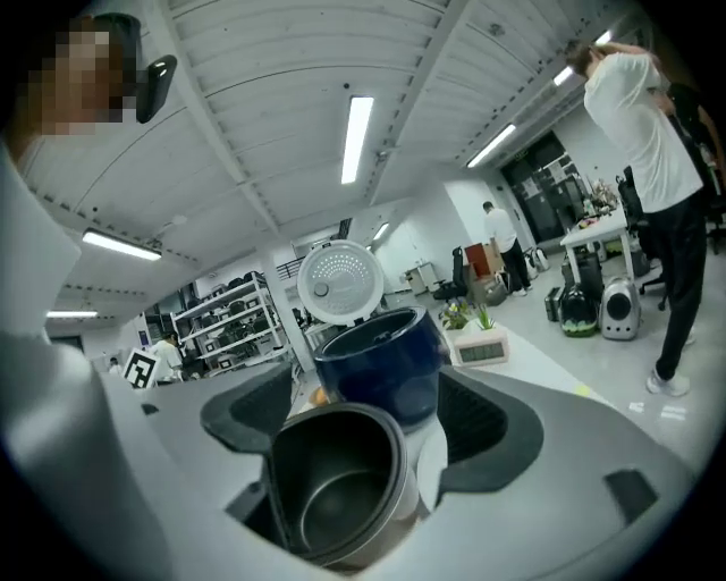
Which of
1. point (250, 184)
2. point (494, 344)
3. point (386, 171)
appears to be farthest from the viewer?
point (386, 171)

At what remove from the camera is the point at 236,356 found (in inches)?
105.56

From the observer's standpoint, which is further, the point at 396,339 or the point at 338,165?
the point at 338,165

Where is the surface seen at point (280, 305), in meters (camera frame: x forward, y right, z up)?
(3.067, -1.554, -0.435)

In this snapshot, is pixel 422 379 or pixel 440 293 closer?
pixel 422 379

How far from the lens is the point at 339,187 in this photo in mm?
2807

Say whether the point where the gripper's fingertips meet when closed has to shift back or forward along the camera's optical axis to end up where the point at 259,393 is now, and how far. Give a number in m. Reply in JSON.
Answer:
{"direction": "back", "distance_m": 0.046}

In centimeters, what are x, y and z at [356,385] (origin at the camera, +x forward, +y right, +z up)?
(24.4, -0.9, -16.0)

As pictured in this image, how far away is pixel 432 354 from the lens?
0.265m

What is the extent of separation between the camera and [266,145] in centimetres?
142.0

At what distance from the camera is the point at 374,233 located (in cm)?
507.8

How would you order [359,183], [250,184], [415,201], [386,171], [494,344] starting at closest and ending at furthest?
[494,344], [250,184], [386,171], [359,183], [415,201]

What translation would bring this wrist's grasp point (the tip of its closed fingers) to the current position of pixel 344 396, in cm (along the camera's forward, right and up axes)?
(14.8, -2.3, -13.7)

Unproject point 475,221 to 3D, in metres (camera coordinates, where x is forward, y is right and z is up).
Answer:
(2.927, 2.252, 1.214)

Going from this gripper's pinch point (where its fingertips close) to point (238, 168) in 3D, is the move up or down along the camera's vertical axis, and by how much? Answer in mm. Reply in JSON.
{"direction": "up", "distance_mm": 1284}

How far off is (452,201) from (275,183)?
3067 millimetres

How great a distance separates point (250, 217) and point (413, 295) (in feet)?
14.203

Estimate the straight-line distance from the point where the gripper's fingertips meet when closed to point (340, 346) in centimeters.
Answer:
33.6

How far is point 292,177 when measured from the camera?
2096mm

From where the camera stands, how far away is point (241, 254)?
310.6 cm

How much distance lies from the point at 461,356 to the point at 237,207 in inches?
119.02

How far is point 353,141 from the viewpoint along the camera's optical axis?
4.669 ft

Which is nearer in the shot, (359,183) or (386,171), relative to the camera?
(386,171)

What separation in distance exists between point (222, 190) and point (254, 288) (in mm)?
1751

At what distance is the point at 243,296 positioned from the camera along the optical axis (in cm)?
294.1

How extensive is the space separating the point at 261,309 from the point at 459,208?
410.1cm

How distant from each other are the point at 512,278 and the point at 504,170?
3267 mm
